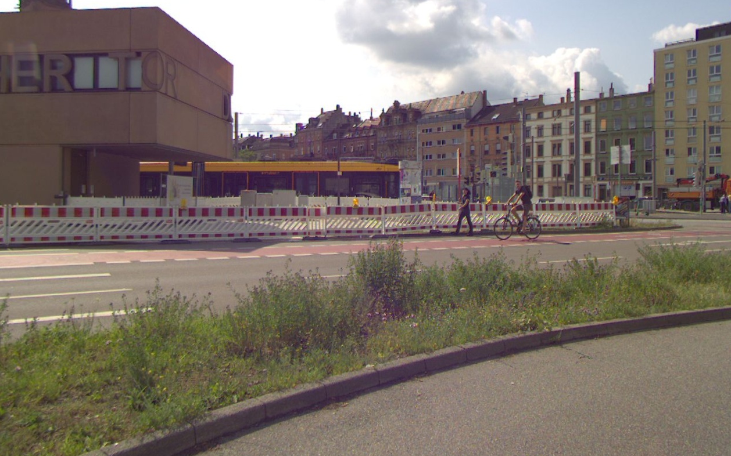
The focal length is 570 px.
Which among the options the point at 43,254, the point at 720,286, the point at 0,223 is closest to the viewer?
the point at 720,286

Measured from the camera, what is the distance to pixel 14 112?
19.7 meters

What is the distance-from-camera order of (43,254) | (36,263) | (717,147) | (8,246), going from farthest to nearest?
(717,147) > (8,246) > (43,254) > (36,263)

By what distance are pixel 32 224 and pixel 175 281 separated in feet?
40.2

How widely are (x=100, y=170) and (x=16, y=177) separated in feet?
11.0

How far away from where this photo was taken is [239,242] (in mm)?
14562

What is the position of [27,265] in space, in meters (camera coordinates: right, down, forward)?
(-5.91, 0.63, 9.74)

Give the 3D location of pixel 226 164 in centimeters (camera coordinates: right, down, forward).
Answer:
(-803, -353, 3242)

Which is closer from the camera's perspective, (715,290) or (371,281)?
(371,281)

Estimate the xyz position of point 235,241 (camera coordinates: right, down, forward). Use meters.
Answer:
(-3.50, 0.33, 15.18)

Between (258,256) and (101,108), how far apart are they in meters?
11.2

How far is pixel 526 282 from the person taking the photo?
7129mm

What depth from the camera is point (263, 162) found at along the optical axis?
32.3 metres

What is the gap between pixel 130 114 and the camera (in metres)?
19.4

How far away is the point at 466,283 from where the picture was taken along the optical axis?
280 inches

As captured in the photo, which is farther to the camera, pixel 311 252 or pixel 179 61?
pixel 179 61

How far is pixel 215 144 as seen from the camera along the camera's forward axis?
86.2ft

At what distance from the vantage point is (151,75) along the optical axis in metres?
19.3

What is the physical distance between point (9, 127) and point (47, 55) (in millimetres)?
2847

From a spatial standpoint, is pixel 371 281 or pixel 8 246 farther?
pixel 8 246

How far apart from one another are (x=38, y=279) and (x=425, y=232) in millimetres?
12862

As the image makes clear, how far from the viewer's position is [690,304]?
6.92 meters

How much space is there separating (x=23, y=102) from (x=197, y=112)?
660 centimetres
